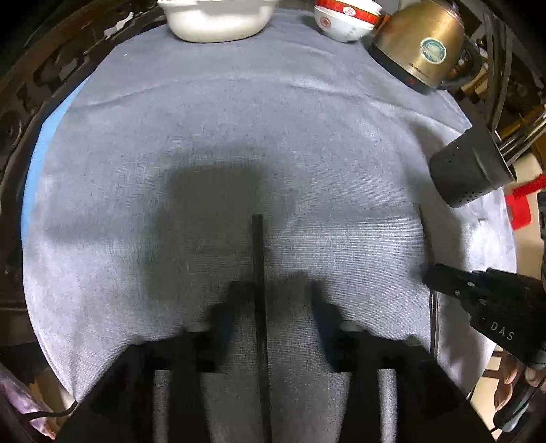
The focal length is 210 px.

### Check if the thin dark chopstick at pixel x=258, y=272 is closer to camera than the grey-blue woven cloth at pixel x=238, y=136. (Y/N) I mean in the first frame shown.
Y.

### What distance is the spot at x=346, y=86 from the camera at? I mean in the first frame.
Roughly 7.9in.

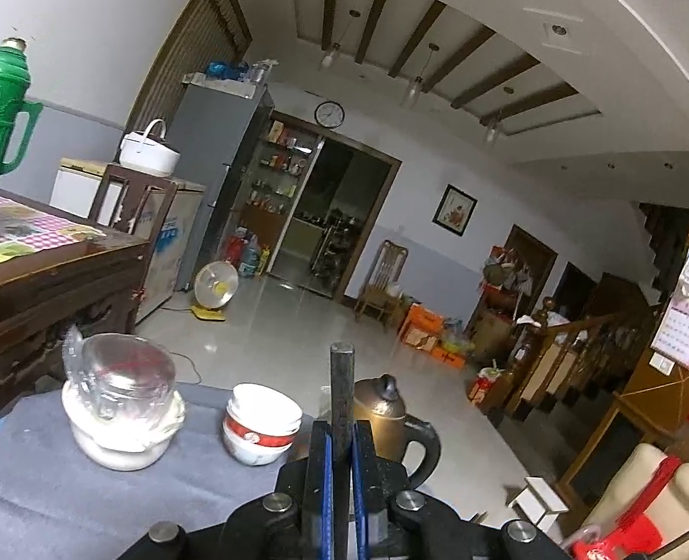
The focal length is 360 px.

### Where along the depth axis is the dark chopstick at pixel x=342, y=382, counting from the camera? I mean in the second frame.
Roughly 4.0in.

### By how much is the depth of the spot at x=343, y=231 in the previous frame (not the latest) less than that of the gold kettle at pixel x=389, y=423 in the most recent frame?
13.0in.

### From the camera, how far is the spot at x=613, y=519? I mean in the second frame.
Roughly 44.1in.

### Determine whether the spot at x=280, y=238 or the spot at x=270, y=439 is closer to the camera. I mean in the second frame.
The spot at x=270, y=439.

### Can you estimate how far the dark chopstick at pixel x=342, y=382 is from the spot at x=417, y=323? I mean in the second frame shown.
Roughly 174.5in.

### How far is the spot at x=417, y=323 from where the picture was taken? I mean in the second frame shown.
Roughly 173.7in.

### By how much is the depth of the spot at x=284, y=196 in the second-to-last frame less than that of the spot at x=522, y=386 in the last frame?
110.1in.

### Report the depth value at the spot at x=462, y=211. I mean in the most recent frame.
Roughly 189.7in.

